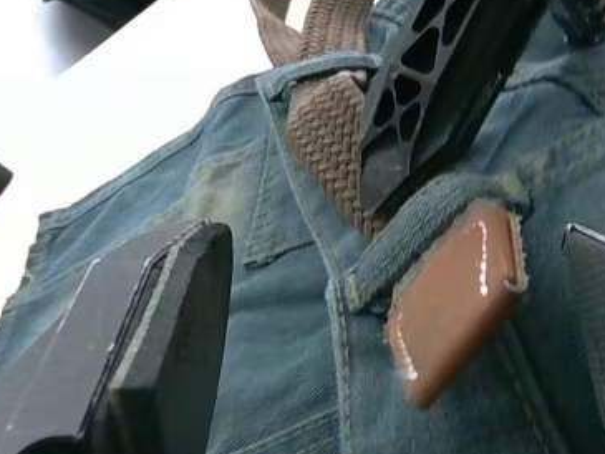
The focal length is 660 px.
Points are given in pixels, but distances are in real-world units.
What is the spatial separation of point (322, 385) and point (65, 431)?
0.502 feet

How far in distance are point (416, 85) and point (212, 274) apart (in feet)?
0.370

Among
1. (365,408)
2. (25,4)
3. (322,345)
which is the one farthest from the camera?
(25,4)

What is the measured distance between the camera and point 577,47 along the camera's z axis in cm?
19.8

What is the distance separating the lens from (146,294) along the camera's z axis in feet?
0.235

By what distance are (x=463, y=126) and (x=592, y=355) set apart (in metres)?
0.097

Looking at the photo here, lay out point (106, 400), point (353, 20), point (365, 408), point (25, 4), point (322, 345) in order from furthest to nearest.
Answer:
point (25, 4), point (353, 20), point (322, 345), point (365, 408), point (106, 400)

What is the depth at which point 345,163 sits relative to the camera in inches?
8.58

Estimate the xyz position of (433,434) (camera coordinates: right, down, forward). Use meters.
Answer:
(0.029, 0.046, 0.142)

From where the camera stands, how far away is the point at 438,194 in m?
0.160

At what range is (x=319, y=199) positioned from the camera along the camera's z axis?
0.238 meters

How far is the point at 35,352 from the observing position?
0.066 m

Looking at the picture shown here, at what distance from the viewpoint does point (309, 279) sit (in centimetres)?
24.5

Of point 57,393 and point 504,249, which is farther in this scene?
point 504,249

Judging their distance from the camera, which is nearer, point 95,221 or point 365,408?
point 365,408

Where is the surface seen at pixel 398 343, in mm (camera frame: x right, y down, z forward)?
(21, 25, 138)

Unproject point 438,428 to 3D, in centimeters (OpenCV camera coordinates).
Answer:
(3.0, 4.5, 14.1)

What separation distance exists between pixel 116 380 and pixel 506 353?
0.317ft

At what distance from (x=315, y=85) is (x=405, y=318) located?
136 mm

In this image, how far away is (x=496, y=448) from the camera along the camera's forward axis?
13.1cm

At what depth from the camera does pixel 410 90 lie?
18.1cm

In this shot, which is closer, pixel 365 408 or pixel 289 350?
pixel 365 408

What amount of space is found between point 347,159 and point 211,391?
0.470 ft
